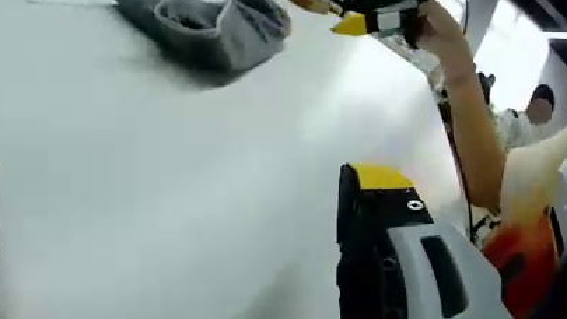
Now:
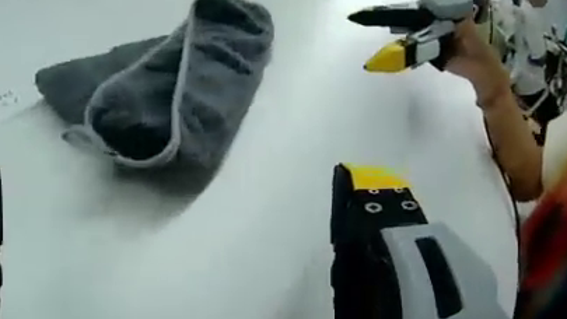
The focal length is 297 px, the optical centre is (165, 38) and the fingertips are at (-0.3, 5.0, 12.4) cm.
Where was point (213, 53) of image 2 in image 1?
[247, 15]
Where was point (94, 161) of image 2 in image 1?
[143, 43]
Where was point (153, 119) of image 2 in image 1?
[202, 21]
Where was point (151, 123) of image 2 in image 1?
[202, 21]
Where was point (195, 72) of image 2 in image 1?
[233, 14]
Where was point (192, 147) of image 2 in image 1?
[225, 48]
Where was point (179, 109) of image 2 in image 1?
[222, 21]
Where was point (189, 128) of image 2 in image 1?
[225, 35]
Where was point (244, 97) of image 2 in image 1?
[261, 53]
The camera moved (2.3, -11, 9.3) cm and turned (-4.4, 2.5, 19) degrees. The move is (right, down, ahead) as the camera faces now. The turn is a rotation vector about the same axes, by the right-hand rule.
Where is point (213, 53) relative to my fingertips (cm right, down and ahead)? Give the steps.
Same point in image 1: (247, 15)
Lens distortion: small
Without the rotation = (247, 15) rotated by (4.4, -2.5, -19) degrees = (219, -31)
Disparity in y = -31 - 53 = -84 px
Pixels from centre = -31 - 38 = -69 px
Depth = (focal length * move down - pixels from centre * move ahead) / disparity = (297 * (-11) - (-69) * 9.3) / (-84) = (-3267 - (-641.7)) / (-84) = -2625.3 / (-84) = 31.3 cm
Right of the camera = (x - centre x) * depth / focal length = (213 - 165) * 31.3 / 297 = 5.1 cm
Down from the camera = (y - centre y) * depth / focal length = (53 - 38) * 31.3 / 297 = 1.6 cm
From the fingertips = (right, down, depth) - fingertips = (5.1, 1.6, 31.3) - (-0.3, 5.0, 12.4) = (5.4, -3.4, 18.9) cm
Is that point where the fingertips would close? no
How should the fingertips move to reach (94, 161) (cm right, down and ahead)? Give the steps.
Same point in image 1: (143, 43)
Lens distortion: too large to triangulate
Depth by eye: about 22.8 cm
Right of the camera: about -5.9 cm
Down from the camera: about 10.3 cm
From the fingertips = (right, down, depth) - fingertips = (-5.9, 10.3, 22.8) - (-0.3, 5.0, 12.4) = (-5.6, 5.3, 10.4) cm
Is that point where the fingertips would close? no
